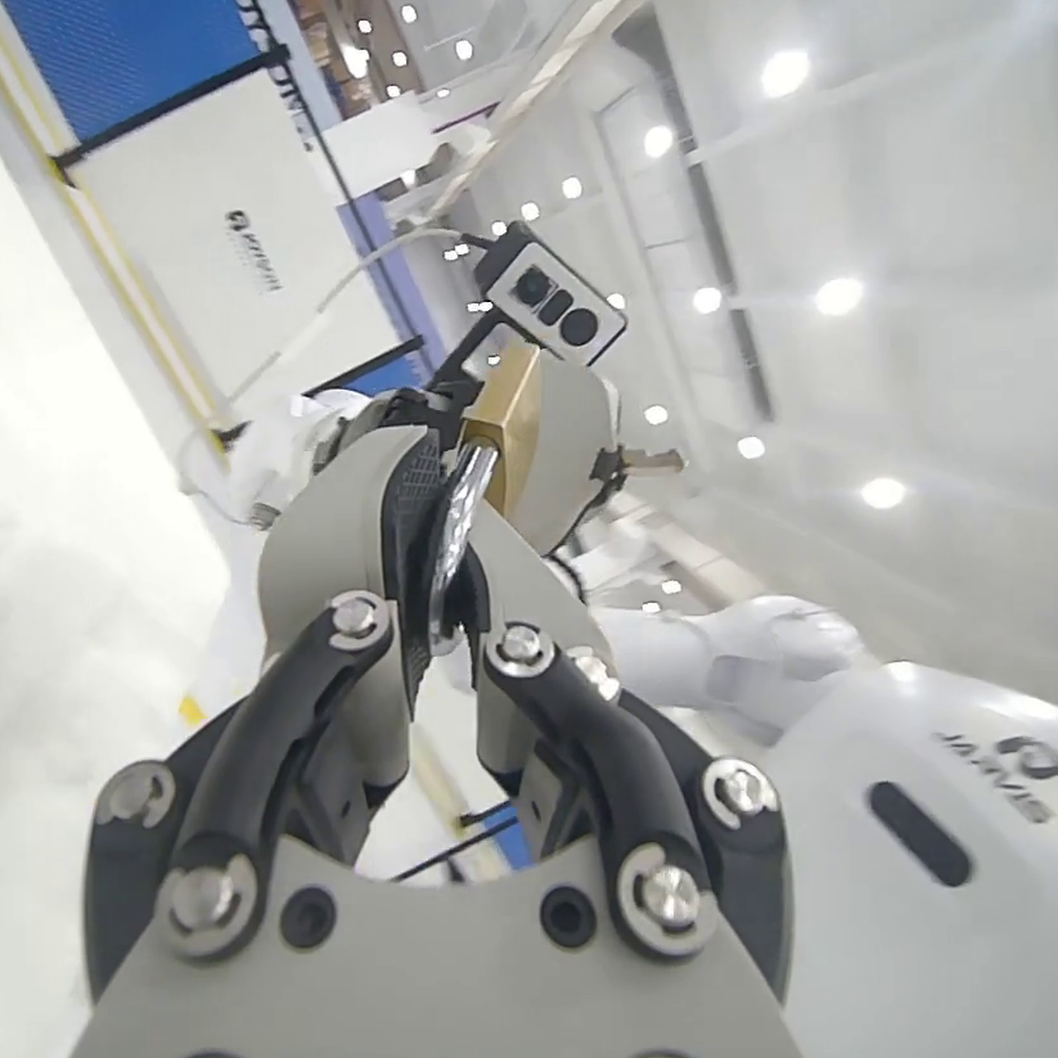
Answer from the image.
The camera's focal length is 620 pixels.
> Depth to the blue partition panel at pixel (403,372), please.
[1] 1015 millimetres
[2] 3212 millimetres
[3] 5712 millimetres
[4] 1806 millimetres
[2] 3212 millimetres
